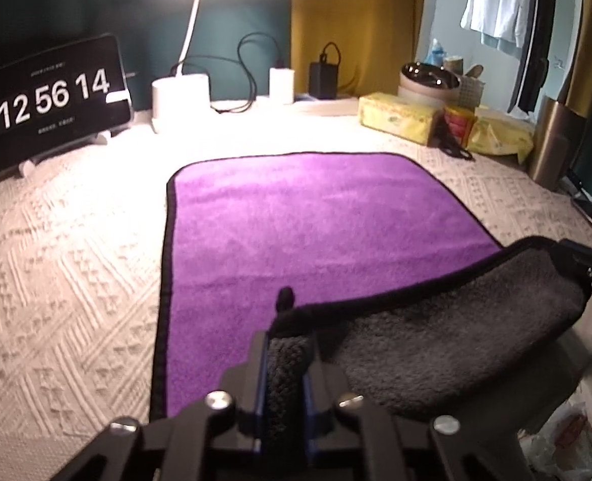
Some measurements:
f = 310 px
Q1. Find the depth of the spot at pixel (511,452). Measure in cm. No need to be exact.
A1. 11 centimetres.

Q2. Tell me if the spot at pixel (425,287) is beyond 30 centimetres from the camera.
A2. No.

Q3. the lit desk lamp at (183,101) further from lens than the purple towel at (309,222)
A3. Yes.

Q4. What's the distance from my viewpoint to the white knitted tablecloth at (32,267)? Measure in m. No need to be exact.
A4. 0.19 metres.

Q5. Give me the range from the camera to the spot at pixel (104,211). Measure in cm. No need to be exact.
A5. 25 centimetres.

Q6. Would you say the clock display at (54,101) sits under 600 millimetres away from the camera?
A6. Yes.

